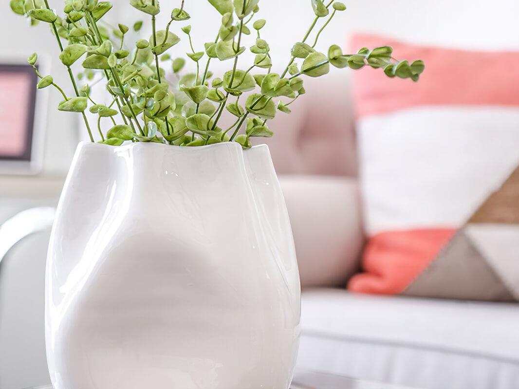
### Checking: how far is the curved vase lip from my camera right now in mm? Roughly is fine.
726

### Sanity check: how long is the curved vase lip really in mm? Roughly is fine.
150

